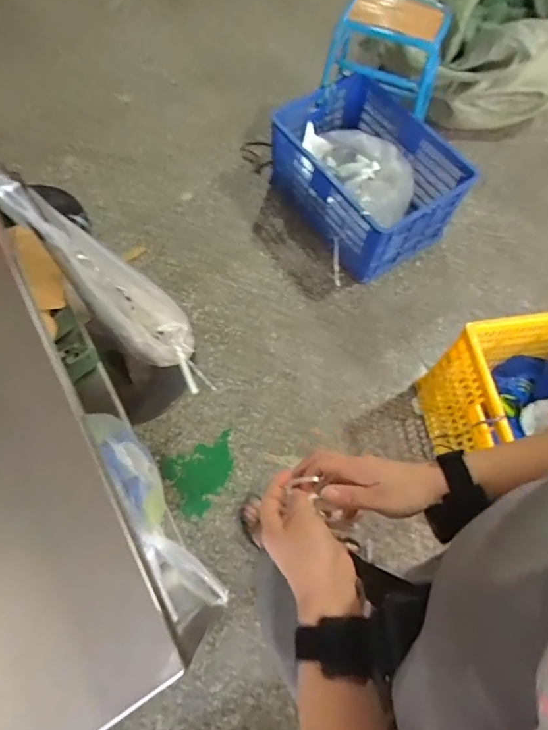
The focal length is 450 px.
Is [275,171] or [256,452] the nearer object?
[256,452]

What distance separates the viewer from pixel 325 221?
150.0cm

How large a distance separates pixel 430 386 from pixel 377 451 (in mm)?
248

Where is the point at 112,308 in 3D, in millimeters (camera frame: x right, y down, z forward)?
(-336, -124, 935)

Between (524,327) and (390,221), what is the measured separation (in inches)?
23.54

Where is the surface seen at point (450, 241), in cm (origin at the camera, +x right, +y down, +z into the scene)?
(64.6, -46.1, 161.3)

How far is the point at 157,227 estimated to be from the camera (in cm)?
157.9

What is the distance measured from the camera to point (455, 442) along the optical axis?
1214 mm

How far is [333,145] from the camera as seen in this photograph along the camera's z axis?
152.0 cm

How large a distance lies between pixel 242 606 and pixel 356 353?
2.534 feet

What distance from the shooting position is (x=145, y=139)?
1753 mm

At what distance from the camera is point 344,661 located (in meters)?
0.353

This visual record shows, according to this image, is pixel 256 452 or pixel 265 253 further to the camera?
pixel 265 253

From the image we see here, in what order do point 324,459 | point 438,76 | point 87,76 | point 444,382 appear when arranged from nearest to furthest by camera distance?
point 324,459 → point 444,382 → point 438,76 → point 87,76

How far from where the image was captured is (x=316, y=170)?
1359 mm

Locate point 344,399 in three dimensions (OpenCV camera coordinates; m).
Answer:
(0.214, 0.097, 1.402)

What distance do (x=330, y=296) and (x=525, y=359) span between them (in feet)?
1.997

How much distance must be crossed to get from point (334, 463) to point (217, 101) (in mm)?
1947

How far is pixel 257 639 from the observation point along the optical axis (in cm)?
119.4

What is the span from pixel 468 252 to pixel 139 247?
1184mm

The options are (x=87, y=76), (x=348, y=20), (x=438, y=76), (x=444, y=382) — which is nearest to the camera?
(x=444, y=382)

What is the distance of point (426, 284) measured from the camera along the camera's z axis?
5.111 ft

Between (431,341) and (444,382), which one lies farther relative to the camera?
(431,341)
